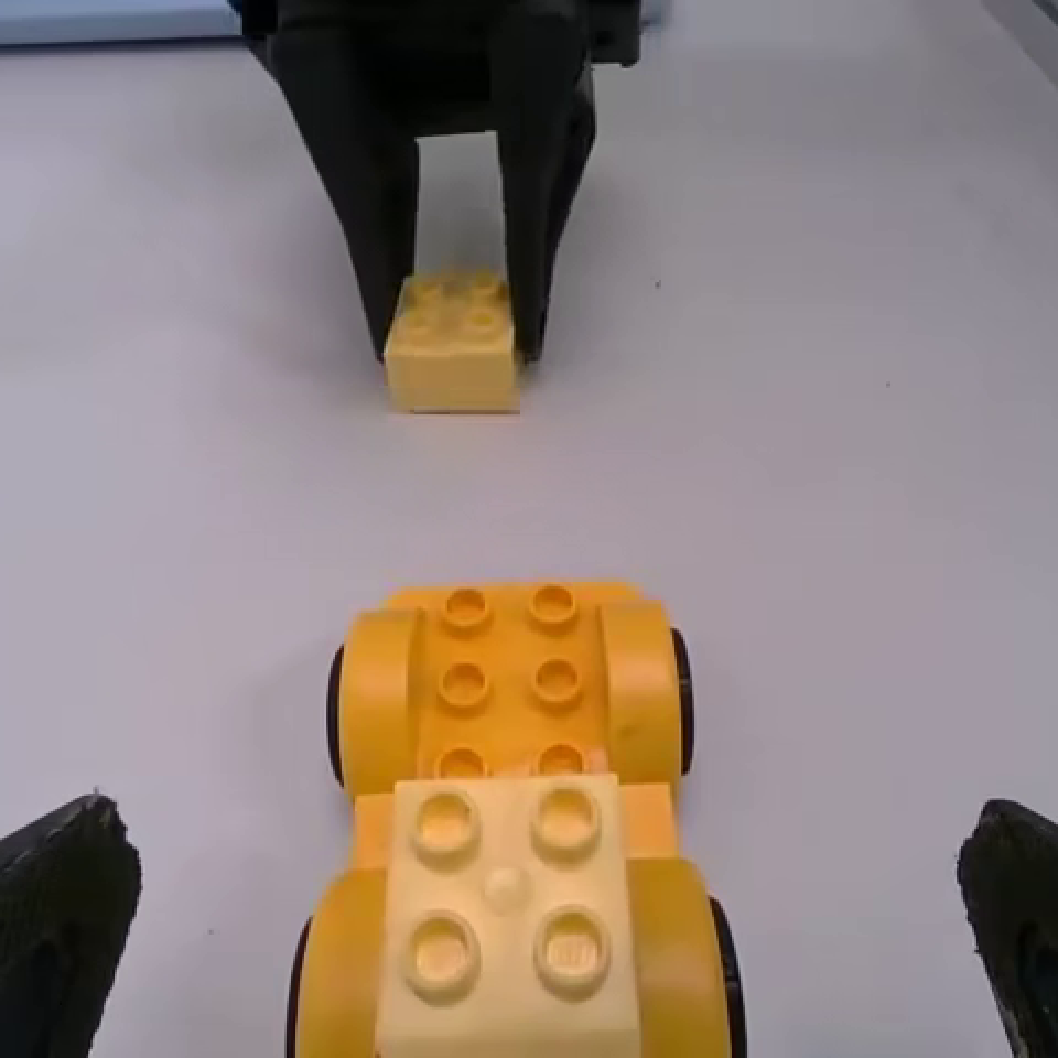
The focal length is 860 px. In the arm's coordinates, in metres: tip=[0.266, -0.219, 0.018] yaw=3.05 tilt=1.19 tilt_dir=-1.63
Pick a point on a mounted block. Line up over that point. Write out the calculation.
Mounted block: pixel (510, 937)
Where the gripper would land: (557, 911)
Offset right in the picture ≈ -0.007 m
Offset up in the picture ≈ -0.003 m
Picture right, in the arm's axes = (cos(yaw), sin(yaw)) = (cos(3.05), sin(3.05)) = (-0.996, 0.091)
Picture up, in the arm's axes = (-sin(yaw), cos(yaw)) = (-0.091, -0.996)
Move = offset right * picture right + offset up * picture up = -0.007 * (-0.996, 0.091) + (-0.003) * (-0.091, -0.996) = (0.007, 0.002) m
Target = tip + move = (0.266, -0.219) + (0.007, 0.002) = (0.273, -0.217) m
Distance to move = sqrt(0.007^2 + 0.002^2) = 0.007 m
Lined up to begin with (within 0.02 m)? 0.007 < 0.02, so yes
